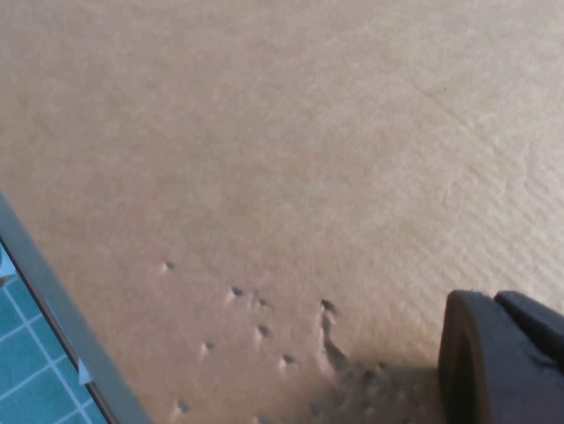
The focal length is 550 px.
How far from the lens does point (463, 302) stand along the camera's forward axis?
0.112 m

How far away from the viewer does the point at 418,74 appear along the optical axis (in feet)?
0.548

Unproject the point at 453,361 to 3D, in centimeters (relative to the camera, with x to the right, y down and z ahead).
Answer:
(3.3, 2.9, 10.8)

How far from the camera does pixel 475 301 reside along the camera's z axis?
113 millimetres

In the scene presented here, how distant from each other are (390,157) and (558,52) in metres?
0.078

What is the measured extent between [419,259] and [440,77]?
6.4cm

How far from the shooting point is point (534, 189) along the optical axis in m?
0.146

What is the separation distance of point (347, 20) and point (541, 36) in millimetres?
65

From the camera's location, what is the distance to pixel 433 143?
0.498 ft

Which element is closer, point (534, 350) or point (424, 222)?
point (534, 350)

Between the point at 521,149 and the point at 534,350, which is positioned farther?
the point at 521,149

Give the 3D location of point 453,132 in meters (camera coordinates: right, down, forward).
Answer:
(0.047, -0.022, 0.155)

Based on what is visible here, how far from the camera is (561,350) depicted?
0.091 metres

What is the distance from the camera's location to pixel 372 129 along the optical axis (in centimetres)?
15.3

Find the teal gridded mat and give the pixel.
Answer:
(14, 355)

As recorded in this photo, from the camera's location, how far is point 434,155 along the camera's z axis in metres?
0.149

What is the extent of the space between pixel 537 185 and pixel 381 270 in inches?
2.02
